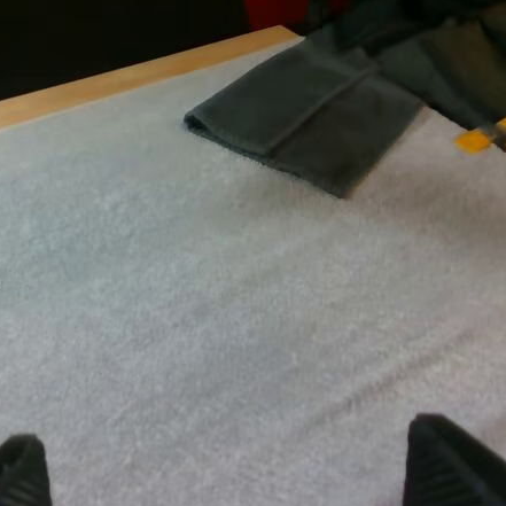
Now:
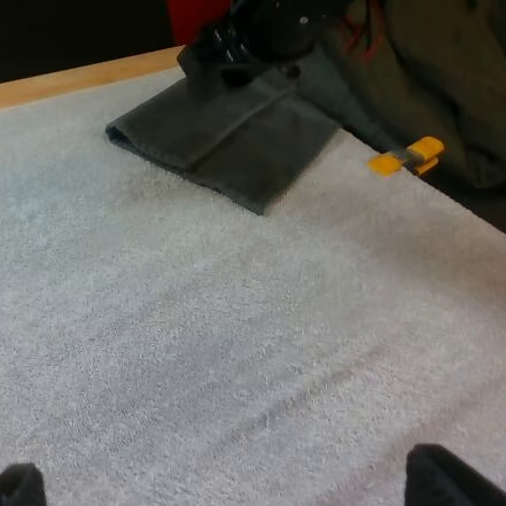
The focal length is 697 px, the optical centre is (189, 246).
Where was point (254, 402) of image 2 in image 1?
[338, 386]
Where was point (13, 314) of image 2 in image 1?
[100, 302]
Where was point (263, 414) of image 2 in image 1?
[348, 398]
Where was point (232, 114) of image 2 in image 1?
[310, 97]
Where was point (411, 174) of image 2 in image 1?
[501, 151]
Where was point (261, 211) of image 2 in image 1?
[341, 194]
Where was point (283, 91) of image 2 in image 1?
[365, 70]
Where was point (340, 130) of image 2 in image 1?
[424, 108]
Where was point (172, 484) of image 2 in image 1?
[258, 467]
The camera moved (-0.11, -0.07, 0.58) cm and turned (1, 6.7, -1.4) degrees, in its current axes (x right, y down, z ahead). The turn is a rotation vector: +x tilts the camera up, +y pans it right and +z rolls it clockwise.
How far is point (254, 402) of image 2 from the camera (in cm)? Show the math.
Same point in image 1: (338, 386)
Lens distortion: small
With the camera's turn undone = (338, 386) rotated by (-1, -6.7, 1.4) degrees = (251, 399)
Disparity in x = 251 - 254 = -3 px, too small to triangulate
Estimated depth ≈ 46.6 cm
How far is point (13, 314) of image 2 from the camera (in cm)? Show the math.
Same point in image 1: (100, 302)
Lens distortion: small
With the camera's turn undone = (100, 302) rotated by (-1, -6.7, 1.4) degrees = (14, 312)
Disparity in y = 312 - 314 = -2 px, too small to triangulate
Estimated depth ≈ 48.7 cm
